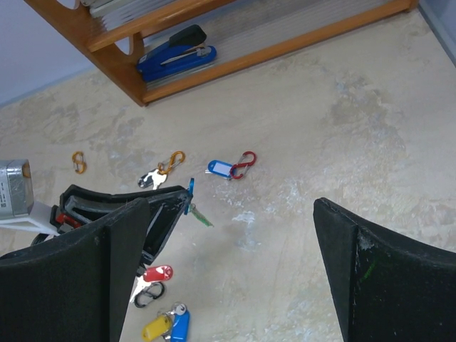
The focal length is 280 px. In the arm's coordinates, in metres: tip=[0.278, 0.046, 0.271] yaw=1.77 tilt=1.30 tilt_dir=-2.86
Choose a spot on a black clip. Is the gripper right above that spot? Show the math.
Black clip: pixel (160, 288)
Going straight down, the gripper lands at: (290, 256)
Offset right in the image ≈ -0.194 m
Offset up in the image ≈ -0.039 m
Image right, in the arm's axes = (cos(yaw), sin(yaw)) = (cos(1.77), sin(1.77)) = (-0.198, 0.980)
Image up, in the arm's axes = (-sin(yaw), cos(yaw)) = (-0.980, -0.198)
Move = offset right × image right + offset up × image up = -0.194 × (-0.198, 0.980) + (-0.039) × (-0.980, -0.198) = (0.077, -0.182) m
Goal = tip + move = (0.278, 0.046) + (0.077, -0.182) = (0.355, -0.136) m
Distance to move = √(0.077² + (-0.182)²) = 0.198 m
Lined up (within 0.02 m)? 0.198 ≥ 0.02, so no
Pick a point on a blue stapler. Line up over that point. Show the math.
Blue stapler: pixel (174, 50)
Going straight down, the gripper lands at: (290, 256)
Offset right in the image ≈ -0.167 m
Offset up in the image ≈ 0.357 m
Image right, in the arm's axes = (cos(yaw), sin(yaw)) = (cos(1.77), sin(1.77)) = (-0.198, 0.980)
Image up, in the arm's axes = (-sin(yaw), cos(yaw)) = (-0.980, -0.198)
Move = offset right × image right + offset up × image up = -0.167 × (-0.198, 0.980) + 0.357 × (-0.980, -0.198) = (-0.317, -0.234) m
Goal = tip + move = (0.278, 0.046) + (-0.317, -0.234) = (-0.039, -0.188) m
Distance to move = √((-0.317)² + (-0.234)²) = 0.394 m
Already lined up (within 0.02 m)? 0.394 ≥ 0.02, so no
